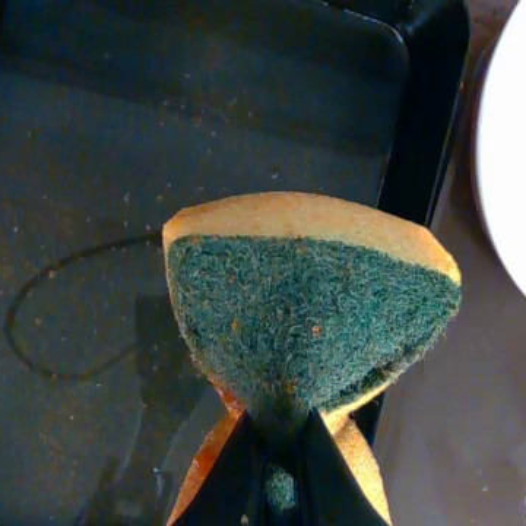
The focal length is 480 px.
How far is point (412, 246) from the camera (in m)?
0.094
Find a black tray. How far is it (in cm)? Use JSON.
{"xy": [60, 117], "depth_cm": 18.8}
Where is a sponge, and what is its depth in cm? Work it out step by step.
Pixel: (314, 282)
Edge pixels: (251, 415), (337, 201)
Apparent size = √((337 - 251)² + (415 - 201)²) = 231 px
Actual size ≈ 4.4 cm
Distance = focal length × actual size / apparent size = 480 × 4.4 / 231 = 9.1 cm
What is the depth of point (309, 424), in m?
0.082
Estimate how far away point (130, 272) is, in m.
0.196
